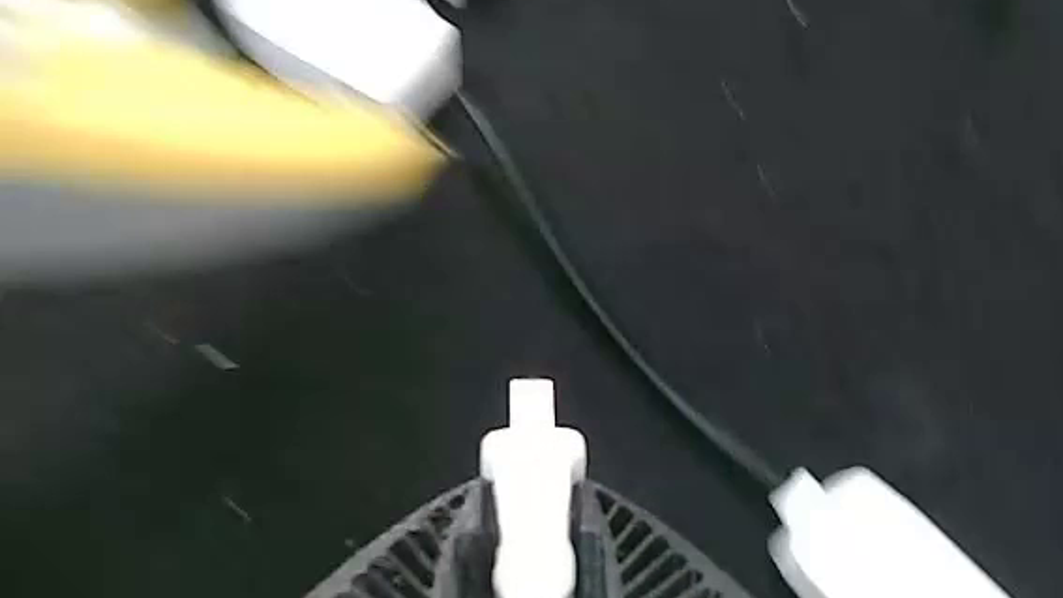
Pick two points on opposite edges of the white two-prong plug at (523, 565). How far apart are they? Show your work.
Real span ≈ 1.1 cm
Opposite edges: (494, 565), (576, 565)
Span in pixels = 576 - 494 = 82 px
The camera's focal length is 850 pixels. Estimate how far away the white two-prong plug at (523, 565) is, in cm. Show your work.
Distance from the camera = focal length · real span / span in pixels = 850 · 1.1 / 82 = 11.4 cm
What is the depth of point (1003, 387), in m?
0.223
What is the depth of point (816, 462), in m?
0.211
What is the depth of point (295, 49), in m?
0.201
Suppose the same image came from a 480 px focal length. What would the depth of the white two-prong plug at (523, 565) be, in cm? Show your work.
Distance from the camera = focal length · real span / span in pixels = 480 · 1.1 / 82 = 6.4 cm
